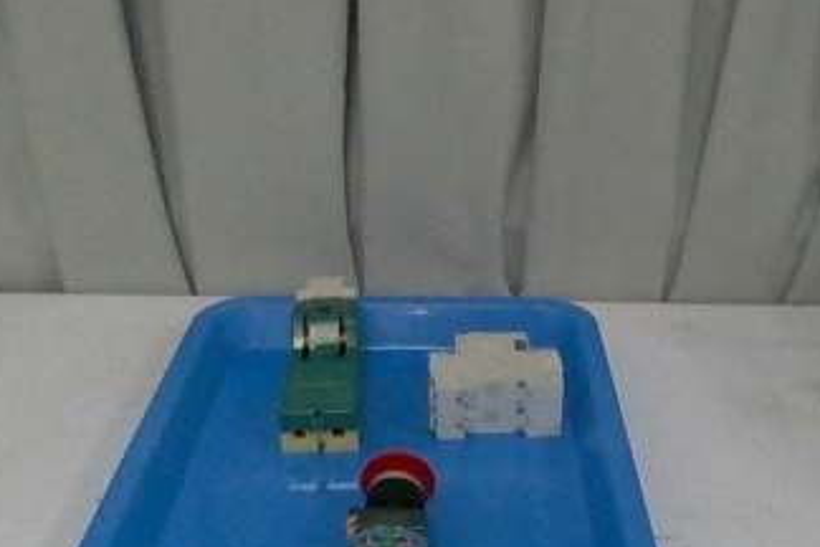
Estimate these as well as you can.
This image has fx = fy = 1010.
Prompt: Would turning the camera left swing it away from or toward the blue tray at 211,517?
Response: Toward

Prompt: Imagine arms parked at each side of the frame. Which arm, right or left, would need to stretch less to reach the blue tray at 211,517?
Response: Left

